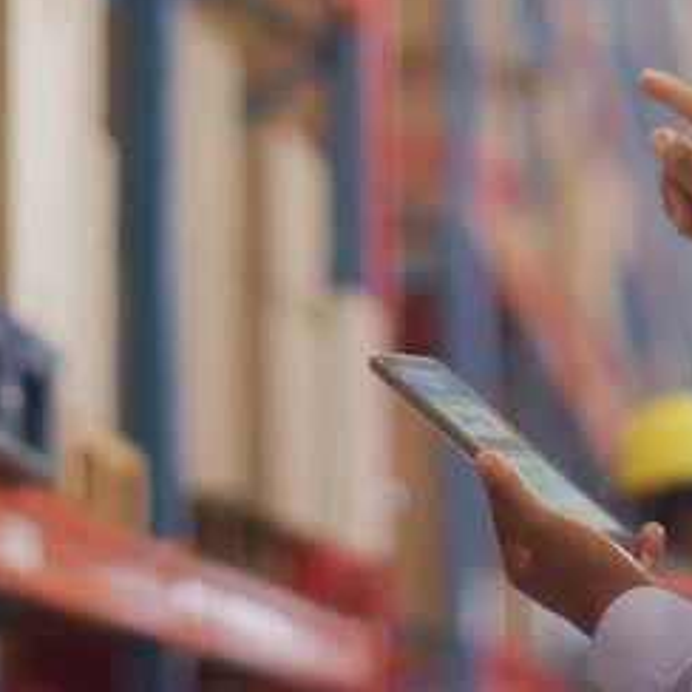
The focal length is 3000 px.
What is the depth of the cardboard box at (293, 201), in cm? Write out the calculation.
Endpoints: (292, 124), (294, 299)
True size ≈ 37.4 cm
Size in pixels = √((294 − 292)² + (299 − 124)²) = 175 px
Distance from the camera = focal length × true size ÷ size in pixels = 3000 × 37.4 ÷ 175 = 641.1 cm
